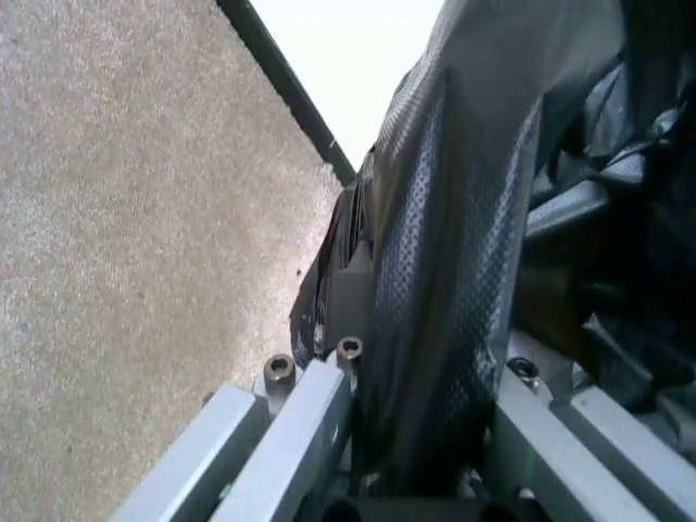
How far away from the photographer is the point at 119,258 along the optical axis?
43.8cm

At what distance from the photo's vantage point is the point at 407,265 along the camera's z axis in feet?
0.256

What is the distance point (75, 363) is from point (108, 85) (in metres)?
0.252

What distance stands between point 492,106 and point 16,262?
47.3cm

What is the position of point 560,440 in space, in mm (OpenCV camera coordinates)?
(40, 25, 66)

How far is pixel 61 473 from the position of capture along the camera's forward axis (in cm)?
39.6

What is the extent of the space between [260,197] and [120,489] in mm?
375

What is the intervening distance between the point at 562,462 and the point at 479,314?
0.024 meters

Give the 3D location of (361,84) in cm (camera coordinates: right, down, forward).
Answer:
(2.3, -21.8, 56.3)

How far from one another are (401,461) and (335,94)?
581 mm

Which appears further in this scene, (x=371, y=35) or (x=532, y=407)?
(x=371, y=35)

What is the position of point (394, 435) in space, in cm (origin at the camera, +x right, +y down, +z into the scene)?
(1.0, 2.9, 7.8)

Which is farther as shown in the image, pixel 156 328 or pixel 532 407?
pixel 156 328

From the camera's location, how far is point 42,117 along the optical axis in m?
0.374

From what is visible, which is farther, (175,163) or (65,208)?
(175,163)

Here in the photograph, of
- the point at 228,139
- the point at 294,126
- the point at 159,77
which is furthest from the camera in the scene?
the point at 294,126

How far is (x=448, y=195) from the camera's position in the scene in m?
0.075

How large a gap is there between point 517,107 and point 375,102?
1.773 feet

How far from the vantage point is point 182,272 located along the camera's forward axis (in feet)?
1.655

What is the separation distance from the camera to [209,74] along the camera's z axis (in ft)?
1.730

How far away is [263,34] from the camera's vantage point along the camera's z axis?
555 millimetres

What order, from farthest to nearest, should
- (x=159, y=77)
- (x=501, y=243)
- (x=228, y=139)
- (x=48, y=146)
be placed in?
1. (x=228, y=139)
2. (x=159, y=77)
3. (x=48, y=146)
4. (x=501, y=243)

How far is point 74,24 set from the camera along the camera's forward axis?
0.393 metres
